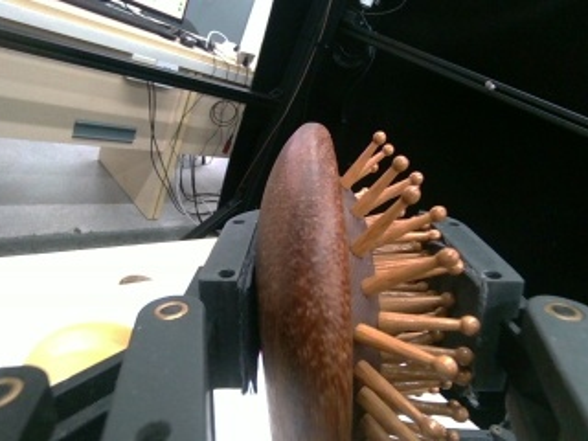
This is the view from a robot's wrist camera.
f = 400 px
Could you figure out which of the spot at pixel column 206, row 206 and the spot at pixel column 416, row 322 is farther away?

spot at pixel column 206, row 206

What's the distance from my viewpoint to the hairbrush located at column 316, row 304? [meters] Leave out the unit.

0.07

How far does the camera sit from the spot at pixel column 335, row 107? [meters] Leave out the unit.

1.48

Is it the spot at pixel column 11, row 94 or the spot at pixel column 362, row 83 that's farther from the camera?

spot at pixel column 362, row 83

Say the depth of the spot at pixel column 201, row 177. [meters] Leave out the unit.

2.16

